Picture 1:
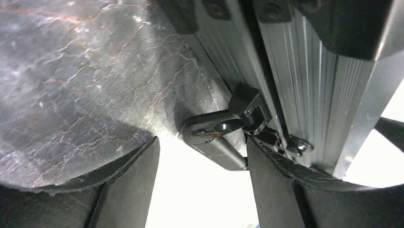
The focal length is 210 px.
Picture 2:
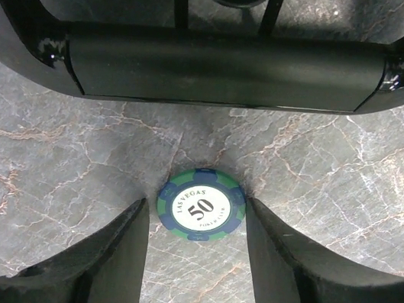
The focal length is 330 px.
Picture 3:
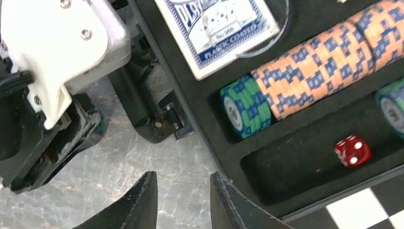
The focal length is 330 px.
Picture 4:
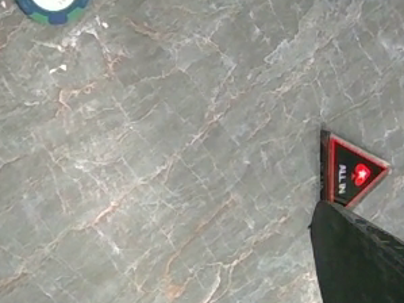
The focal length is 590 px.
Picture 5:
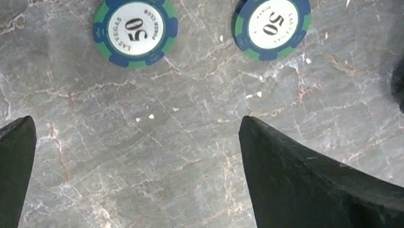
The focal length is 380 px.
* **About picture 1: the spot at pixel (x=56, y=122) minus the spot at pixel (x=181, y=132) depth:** -0.066m
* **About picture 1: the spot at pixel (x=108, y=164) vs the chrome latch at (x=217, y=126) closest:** The spot at pixel (x=108, y=164)
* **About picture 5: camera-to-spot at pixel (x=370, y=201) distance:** 0.075m
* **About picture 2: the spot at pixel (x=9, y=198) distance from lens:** 0.147m
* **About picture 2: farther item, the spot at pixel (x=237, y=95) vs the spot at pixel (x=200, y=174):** The spot at pixel (x=200, y=174)
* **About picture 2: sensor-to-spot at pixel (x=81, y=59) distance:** 0.092m
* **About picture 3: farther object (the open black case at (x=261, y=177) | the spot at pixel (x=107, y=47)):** The open black case at (x=261, y=177)
